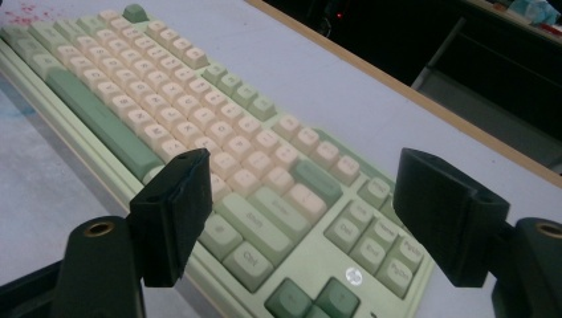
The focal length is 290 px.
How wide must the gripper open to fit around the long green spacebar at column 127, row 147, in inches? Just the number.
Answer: 0.6
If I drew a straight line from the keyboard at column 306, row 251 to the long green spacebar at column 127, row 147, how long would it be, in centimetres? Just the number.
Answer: 12.8
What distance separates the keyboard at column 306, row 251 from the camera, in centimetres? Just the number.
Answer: 17.0
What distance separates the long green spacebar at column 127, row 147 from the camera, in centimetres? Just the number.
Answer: 18.1
